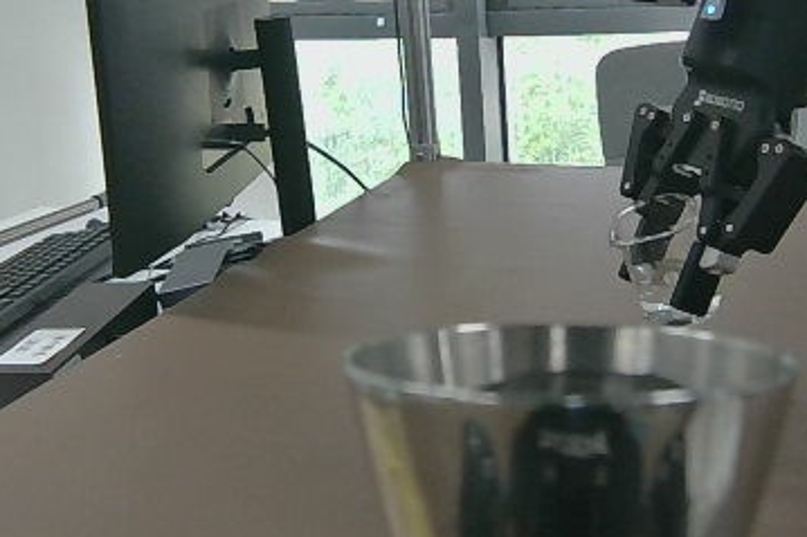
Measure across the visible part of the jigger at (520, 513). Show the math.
Physical size: about 7.9 cm
Edges: (385, 513), (751, 513)
Apparent size = 751 - 385 = 366 px
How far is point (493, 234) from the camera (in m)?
1.105
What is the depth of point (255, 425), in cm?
70.8
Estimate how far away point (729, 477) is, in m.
0.210
